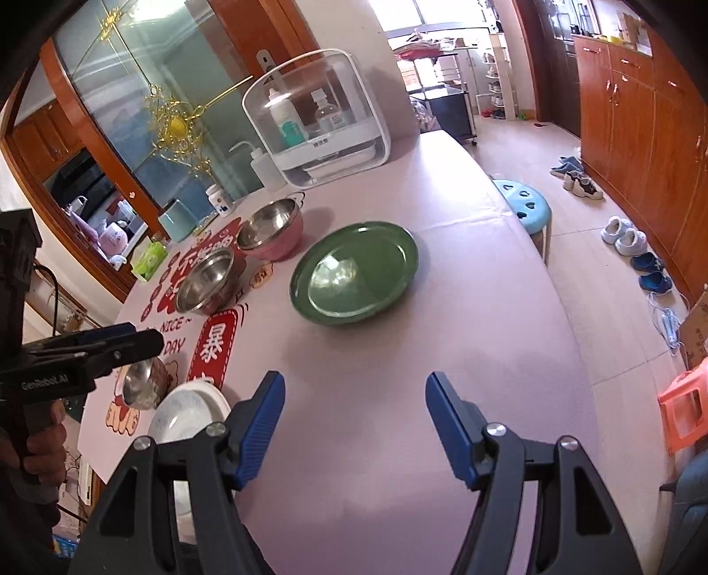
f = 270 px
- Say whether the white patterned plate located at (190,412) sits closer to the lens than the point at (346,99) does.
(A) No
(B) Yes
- B
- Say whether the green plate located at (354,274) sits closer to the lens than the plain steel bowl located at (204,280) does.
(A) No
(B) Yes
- B
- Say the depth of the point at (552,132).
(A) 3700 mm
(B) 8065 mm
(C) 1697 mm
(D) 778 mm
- C
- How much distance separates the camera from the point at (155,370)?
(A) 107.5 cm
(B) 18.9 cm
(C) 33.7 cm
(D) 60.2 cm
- C
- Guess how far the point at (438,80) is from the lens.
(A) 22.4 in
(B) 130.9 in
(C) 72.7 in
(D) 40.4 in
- C
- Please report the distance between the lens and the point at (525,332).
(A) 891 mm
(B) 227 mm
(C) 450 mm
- B
